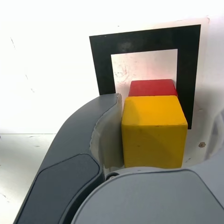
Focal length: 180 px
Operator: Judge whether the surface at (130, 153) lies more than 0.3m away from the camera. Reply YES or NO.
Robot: NO
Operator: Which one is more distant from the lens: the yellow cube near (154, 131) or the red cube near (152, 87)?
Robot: red cube
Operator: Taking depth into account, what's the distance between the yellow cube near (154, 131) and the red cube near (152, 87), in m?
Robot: 0.063
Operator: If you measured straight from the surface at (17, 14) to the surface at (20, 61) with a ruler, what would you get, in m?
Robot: 0.045
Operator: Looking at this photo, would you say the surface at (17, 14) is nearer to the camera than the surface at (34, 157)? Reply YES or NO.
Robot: YES
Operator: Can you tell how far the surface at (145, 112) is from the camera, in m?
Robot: 0.123
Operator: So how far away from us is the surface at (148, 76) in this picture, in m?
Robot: 0.177
